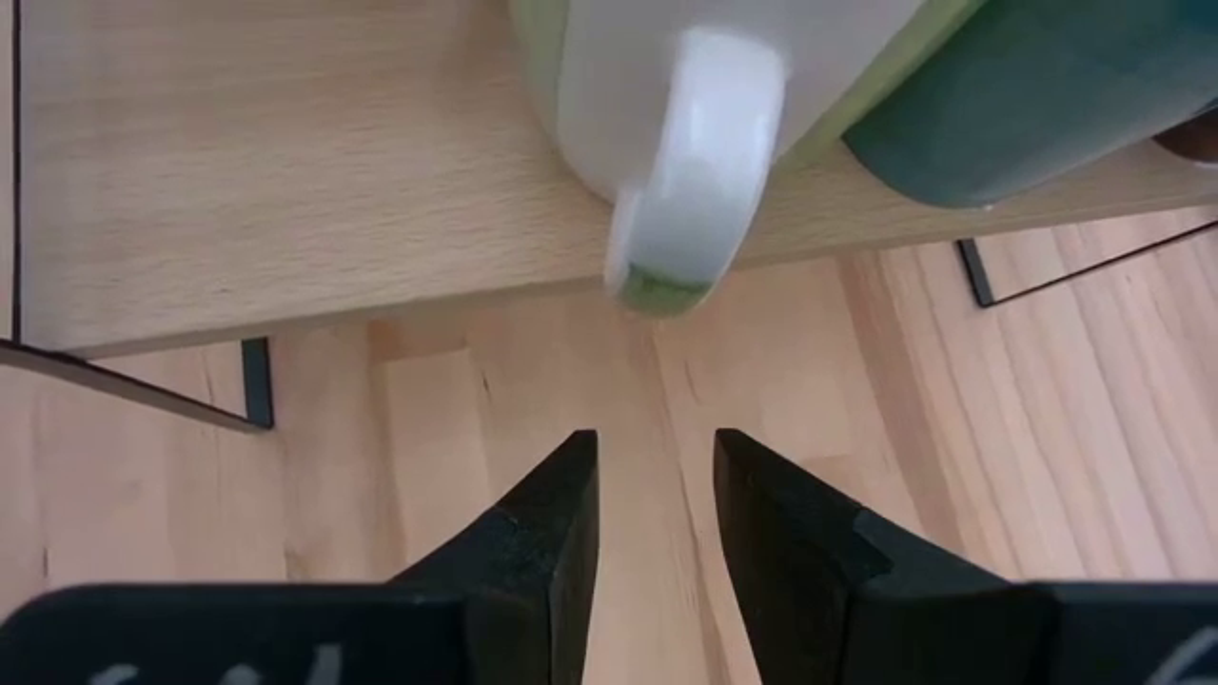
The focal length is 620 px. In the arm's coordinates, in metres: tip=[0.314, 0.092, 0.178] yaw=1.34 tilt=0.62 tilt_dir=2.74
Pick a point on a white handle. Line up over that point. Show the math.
White handle: pixel (682, 215)
Spot straight below the gripper: (577, 487)
Offset right in the image ≈ -0.004 m
Offset up in the image ≈ 0.029 m
Image right, in the arm's axes = (cos(yaw), sin(yaw)) = (cos(1.34), sin(1.34)) = (0.229, 0.973)
Image up, in the arm's axes = (-sin(yaw), cos(yaw)) = (-0.973, 0.229)
Move = offset right × image right + offset up × image up = -0.004 × (0.229, 0.973) + 0.029 × (-0.973, 0.229) = (-0.029, 0.003) m
Goal = tip + move = (0.314, 0.092) + (-0.029, 0.003) = (0.285, 0.095) m
Length of the move = √((-0.029)² + 0.003²) = 0.029 m
Lined up before the move (within 0.02 m)? 0.029 ≥ 0.02, so no
